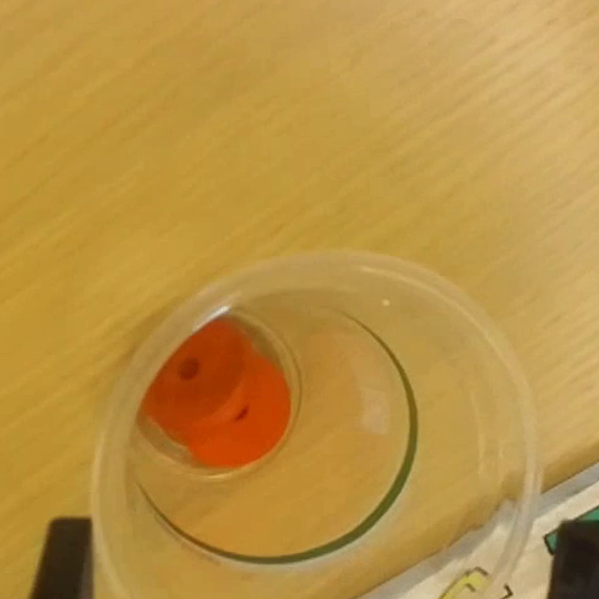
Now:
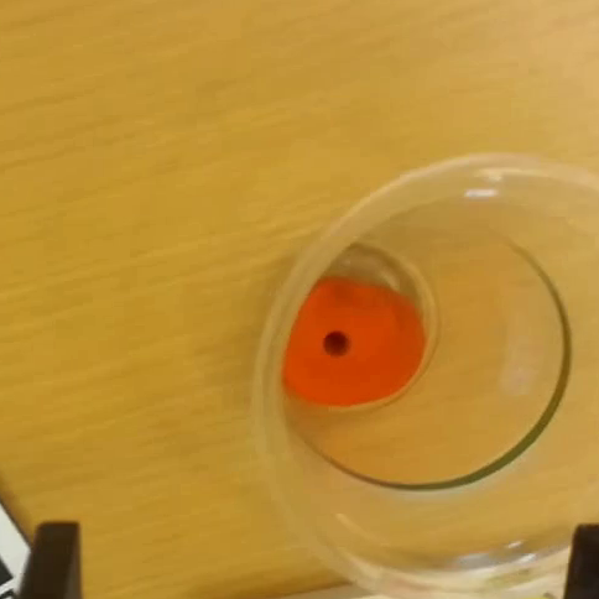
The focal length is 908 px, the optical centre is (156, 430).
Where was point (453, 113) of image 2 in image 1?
[240, 163]
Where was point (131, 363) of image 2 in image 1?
[19, 500]
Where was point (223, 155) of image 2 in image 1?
[34, 278]
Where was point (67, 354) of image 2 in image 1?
out of view
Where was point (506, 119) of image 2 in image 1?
[293, 151]
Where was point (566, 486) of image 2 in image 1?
[474, 466]
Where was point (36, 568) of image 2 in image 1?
on the gripper
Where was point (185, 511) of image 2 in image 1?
out of view
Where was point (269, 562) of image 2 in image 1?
out of view
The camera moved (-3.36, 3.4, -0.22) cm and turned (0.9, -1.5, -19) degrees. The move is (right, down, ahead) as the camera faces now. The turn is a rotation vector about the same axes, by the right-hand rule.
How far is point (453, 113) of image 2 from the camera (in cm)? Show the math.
Match in image 1: (240, 163)
Lens distortion: small
Without the rotation = (240, 163) rotated by (-0.9, 1.5, 19) degrees = (343, 223)
Disparity in x = 343 - 453 = -110 px
Pixels from centre = 343 - 156 = 187 px
Depth = (focal length * move right - pixels from centre * move ahead) / disparity = (908 * (-3.36) - 187 * (-0.22)) / (-110) = (-3050.88 - (-41.14)) / (-110) = -3009.74 / (-110) = 27.4 cm
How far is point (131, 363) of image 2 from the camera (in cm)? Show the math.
Match in image 1: (19, 500)
Lens distortion: small
Without the rotation = (19, 500) rotated by (-0.9, 1.5, 19) degrees = (25, 469)
Disparity in x = 25 - 131 = -106 px
Pixels from centre = 25 - 156 = -131 px
Depth = (focal length * move right - pixels from centre * move ahead) / disparity = (908 * (-3.36) - (-131) * (-0.22)) / (-106) = (-3050.88 - 28.82) / (-106) = -3079.7 / (-106) = 29.1 cm
